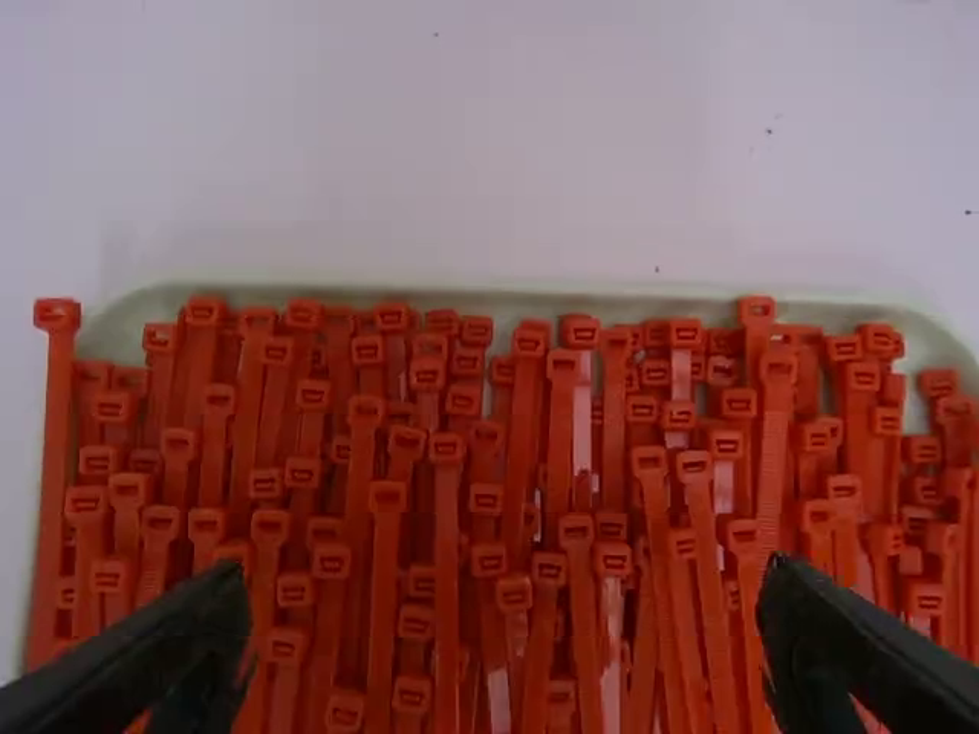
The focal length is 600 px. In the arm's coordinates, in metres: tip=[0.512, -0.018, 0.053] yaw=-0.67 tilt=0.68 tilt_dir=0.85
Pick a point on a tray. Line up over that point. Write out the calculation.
Tray: at (505, 292)
Spot straight below the gripper: (496, 559)
Offset right in the picture ≈ 0.003 m
Offset up in the picture ≈ 0.073 m
Picture right, in the arm's axes = (cos(yaw), sin(yaw)) = (cos(-0.67), sin(-0.67)) = (0.784, -0.621)
Picture up, in the arm's axes = (-sin(yaw), cos(yaw)) = (0.621, 0.784)
Move = offset right * picture right + offset up * picture up = 0.003 * (0.784, -0.621) + 0.073 * (0.621, 0.784) = (0.048, 0.055) m
Goal = tip + move = (0.512, -0.018) + (0.048, 0.055) = (0.560, 0.037) m
Distance to move = sqrt(0.048^2 + 0.055^2) = 0.073 m
Lined up before moving (within 0.02 m)? 0.073 >= 0.02, so no
